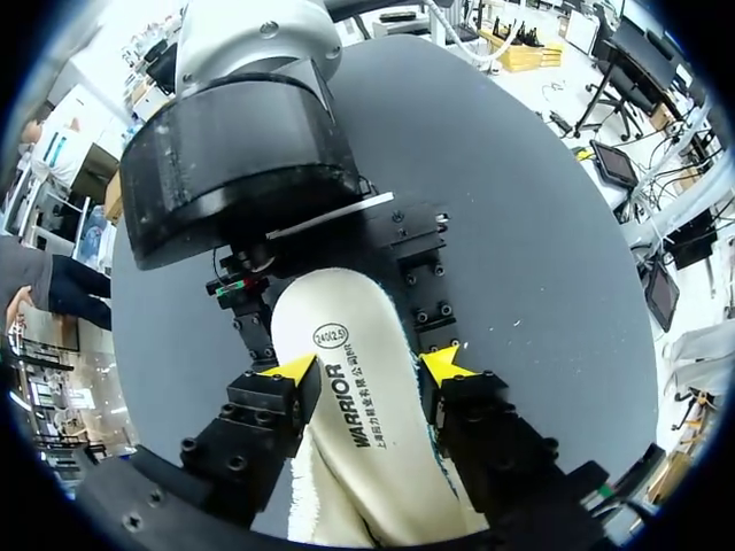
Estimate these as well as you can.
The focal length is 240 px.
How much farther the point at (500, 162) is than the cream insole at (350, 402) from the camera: 69 mm.
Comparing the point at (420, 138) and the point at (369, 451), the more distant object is the point at (420, 138).
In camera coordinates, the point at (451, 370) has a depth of 87 mm.
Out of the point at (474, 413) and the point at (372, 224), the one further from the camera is the point at (372, 224).
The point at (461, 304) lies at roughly 150 mm from the camera.
